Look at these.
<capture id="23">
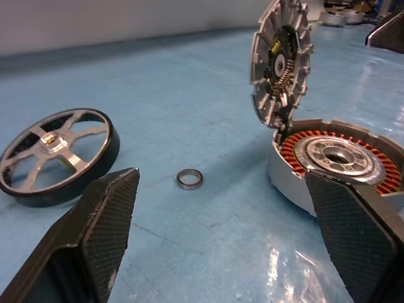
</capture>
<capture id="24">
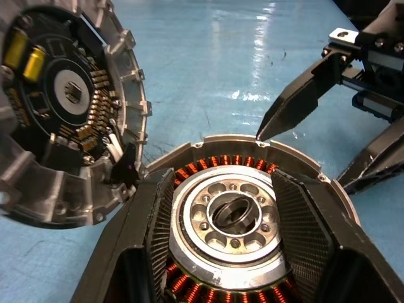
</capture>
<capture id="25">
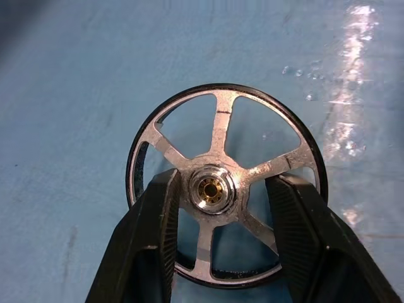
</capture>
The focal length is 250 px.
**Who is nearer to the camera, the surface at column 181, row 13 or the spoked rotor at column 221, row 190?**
The spoked rotor at column 221, row 190.

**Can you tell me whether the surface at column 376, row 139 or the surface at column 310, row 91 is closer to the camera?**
The surface at column 376, row 139.

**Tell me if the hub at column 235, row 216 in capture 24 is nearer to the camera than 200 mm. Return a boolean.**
True

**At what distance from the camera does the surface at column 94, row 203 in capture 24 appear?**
About 92 mm.

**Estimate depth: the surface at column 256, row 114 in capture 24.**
About 217 mm.

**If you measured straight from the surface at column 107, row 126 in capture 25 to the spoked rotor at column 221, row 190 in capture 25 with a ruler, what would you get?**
About 112 mm.

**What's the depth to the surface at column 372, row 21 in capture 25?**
About 153 mm.

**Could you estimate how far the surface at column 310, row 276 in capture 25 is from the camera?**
About 65 mm.

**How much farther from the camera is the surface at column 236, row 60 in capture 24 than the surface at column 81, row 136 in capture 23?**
123 mm.

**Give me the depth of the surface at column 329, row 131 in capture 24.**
About 195 mm.

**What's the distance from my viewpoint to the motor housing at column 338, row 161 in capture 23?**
About 182 mm.

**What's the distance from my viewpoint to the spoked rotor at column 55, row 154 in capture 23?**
About 171 mm.

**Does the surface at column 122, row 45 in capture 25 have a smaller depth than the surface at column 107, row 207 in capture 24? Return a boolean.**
False

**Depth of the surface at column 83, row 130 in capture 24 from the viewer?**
About 96 mm.

